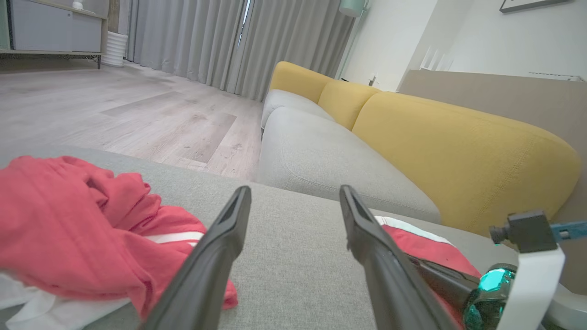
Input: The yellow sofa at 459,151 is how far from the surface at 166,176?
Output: 88.5 centimeters
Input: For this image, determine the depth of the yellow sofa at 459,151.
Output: 76.7 centimeters
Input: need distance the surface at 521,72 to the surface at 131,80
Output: 302.2 centimeters
